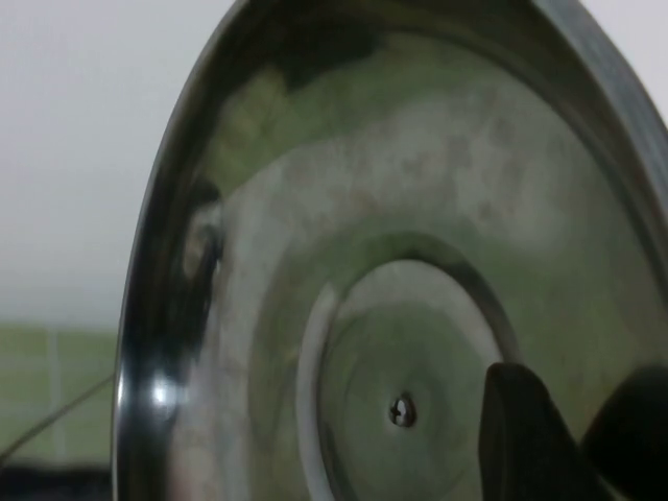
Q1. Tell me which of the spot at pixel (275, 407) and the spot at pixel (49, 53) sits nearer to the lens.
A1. The spot at pixel (275, 407).

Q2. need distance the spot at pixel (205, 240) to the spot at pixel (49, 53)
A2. About 21.1 centimeters.

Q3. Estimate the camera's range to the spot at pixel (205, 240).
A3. The camera is 21.8 centimeters from the spot at pixel (205, 240).

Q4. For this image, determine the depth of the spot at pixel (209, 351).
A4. 22.6 centimeters, roughly.

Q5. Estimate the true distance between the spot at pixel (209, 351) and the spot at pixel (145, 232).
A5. About 4.8 centimeters, straight-line.

